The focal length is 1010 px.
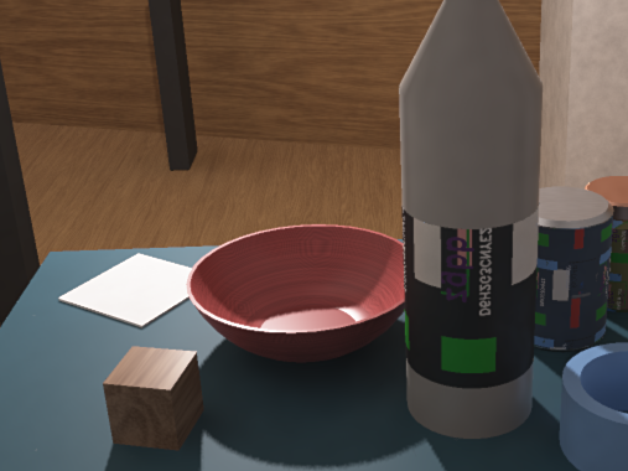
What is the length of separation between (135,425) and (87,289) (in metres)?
0.251

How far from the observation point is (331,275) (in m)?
0.871

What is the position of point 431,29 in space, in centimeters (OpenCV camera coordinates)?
(7.0, -12.3, 60.5)

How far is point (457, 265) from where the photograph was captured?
0.629 m

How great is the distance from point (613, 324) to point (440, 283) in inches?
9.22

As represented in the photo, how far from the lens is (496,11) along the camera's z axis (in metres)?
0.591

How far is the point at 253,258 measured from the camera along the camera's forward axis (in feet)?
2.850

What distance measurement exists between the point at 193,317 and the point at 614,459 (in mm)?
379

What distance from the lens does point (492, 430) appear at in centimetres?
67.9

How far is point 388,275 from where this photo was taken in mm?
840

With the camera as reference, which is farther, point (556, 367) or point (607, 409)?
point (556, 367)

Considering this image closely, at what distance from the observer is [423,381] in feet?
2.236

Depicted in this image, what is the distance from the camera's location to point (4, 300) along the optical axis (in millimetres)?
2037

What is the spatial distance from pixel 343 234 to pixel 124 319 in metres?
0.199

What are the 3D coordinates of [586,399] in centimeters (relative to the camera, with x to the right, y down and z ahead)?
(17.0, 10.3, 63.0)

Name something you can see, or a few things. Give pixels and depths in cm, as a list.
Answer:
- can (572, 268): 73.7 cm
- block (154, 397): 67.5 cm
- tile (134, 290): 90.5 cm
